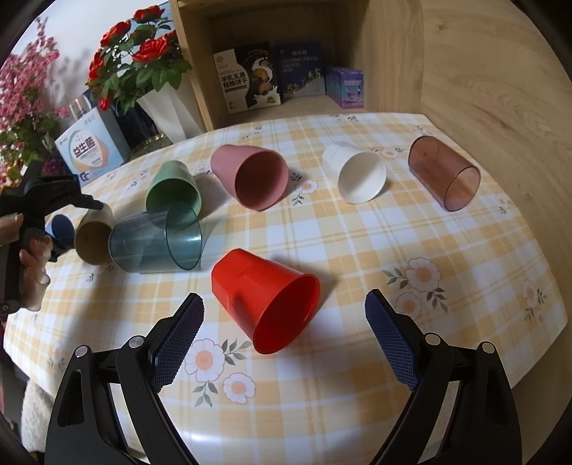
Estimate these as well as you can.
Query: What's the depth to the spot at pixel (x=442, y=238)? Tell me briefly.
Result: Depth: 20.0 centimeters.
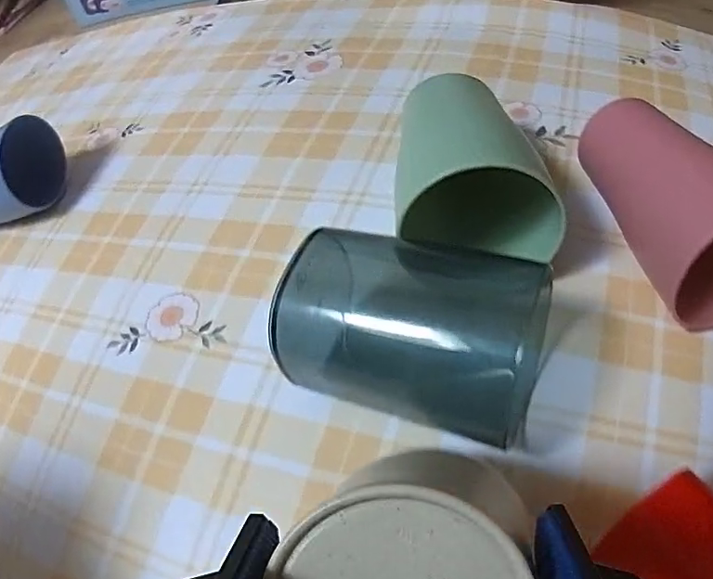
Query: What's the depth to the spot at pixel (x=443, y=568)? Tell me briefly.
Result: Depth: 9.1 centimeters.
